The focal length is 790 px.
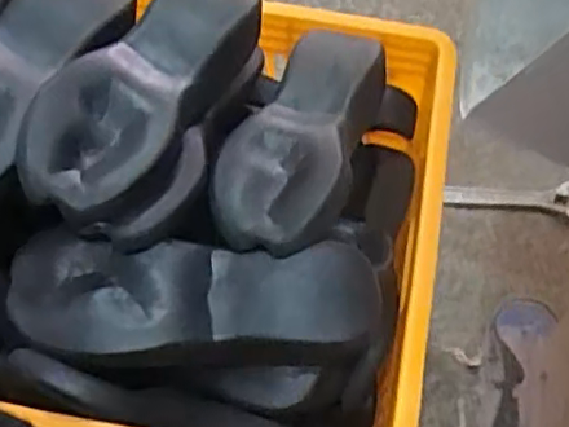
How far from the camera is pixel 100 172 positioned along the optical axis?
595mm

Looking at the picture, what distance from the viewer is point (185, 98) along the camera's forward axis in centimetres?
66.0

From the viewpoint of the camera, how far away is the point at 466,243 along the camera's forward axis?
1.15 m

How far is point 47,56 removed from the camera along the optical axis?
658mm

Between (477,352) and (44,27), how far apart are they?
0.69m

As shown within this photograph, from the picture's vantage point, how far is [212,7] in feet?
2.35

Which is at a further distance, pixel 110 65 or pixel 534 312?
pixel 534 312

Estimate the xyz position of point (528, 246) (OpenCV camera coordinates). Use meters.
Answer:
(0.361, 0.049, 1.163)

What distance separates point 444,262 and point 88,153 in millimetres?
668

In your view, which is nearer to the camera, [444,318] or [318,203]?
[318,203]

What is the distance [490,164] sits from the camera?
1.21 metres

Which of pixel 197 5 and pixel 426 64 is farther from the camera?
pixel 426 64

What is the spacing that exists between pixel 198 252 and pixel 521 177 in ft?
2.36

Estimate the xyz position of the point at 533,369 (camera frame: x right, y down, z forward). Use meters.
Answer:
(0.324, 0.203, 1.022)

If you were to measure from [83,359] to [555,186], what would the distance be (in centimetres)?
83.6

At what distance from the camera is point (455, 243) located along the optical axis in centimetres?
115.5

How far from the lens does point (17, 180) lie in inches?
23.02

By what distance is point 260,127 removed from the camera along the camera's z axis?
703 mm

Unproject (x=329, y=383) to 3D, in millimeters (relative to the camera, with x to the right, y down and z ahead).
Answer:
(39, 147, 684)

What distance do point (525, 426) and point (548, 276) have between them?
0.23 meters

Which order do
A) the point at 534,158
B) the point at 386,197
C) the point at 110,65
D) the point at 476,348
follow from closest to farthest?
1. the point at 110,65
2. the point at 386,197
3. the point at 476,348
4. the point at 534,158

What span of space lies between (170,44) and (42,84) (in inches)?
4.56

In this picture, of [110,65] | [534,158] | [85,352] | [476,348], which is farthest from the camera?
[534,158]
